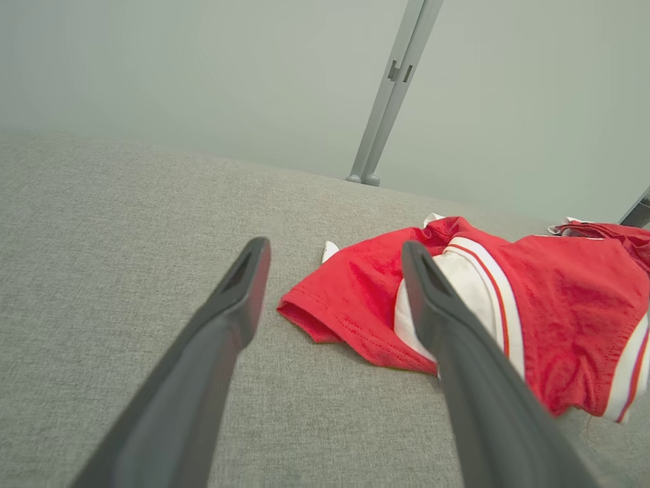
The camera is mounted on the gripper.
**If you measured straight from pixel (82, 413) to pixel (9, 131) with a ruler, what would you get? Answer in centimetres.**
approx 36.2 cm

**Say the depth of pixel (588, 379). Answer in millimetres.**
It's roughly 193 mm from the lens.

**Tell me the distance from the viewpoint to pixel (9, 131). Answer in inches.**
About 13.6 in.

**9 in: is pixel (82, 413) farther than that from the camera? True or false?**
False

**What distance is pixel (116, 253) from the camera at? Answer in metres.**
0.239 m from the camera.

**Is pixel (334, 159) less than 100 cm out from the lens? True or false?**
True

